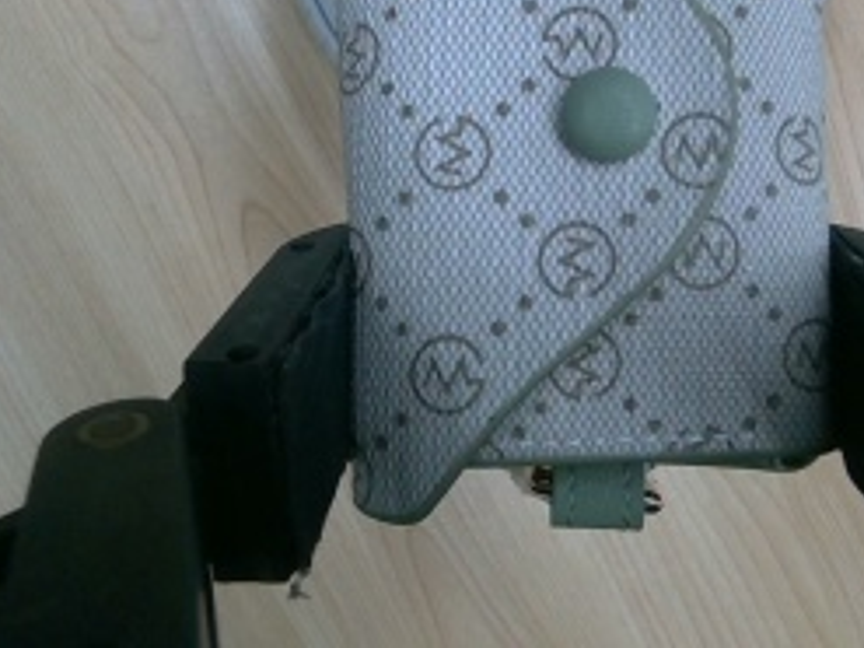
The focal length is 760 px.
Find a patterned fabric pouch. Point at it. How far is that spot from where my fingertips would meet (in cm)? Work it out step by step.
Where the fingertips would meet: pixel (583, 271), depth: about 11.2 cm
Patterned fabric pouch: pixel (582, 138), depth: about 7.6 cm
Ahead = object depth - fingertip depth = 7.6 - 11.2 = -3.6 cm
Right of the fingertips: about -0.3 cm
Down from the fingertips: about -1.5 cm
Distance = sqrt(ahead^2 + right^2 + down^2) = sqrt((-3.6)^2 + (-0.3)^2 + (-1.5)^2) = 3.9 cm
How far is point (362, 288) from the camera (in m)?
0.080
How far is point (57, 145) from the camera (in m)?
0.211
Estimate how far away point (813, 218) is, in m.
0.081
